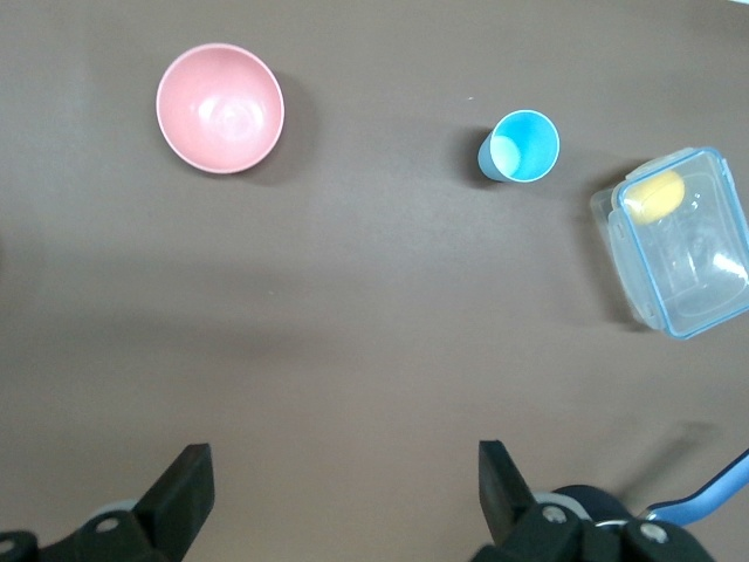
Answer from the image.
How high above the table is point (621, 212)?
70 mm
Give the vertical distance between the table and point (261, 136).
16 mm
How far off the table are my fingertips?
414 mm
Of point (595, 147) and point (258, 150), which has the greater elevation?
Point (258, 150)
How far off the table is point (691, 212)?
48 mm
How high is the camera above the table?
571 mm
